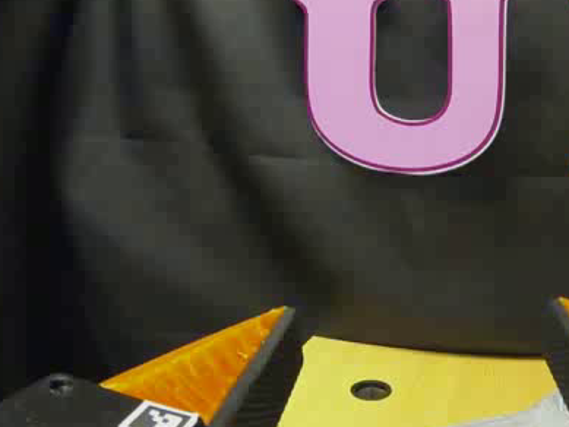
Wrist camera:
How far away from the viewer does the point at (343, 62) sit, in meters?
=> 0.588
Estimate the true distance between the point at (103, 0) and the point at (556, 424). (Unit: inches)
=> 35.9
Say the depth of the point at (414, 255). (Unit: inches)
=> 24.6
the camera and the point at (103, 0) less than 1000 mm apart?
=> Yes
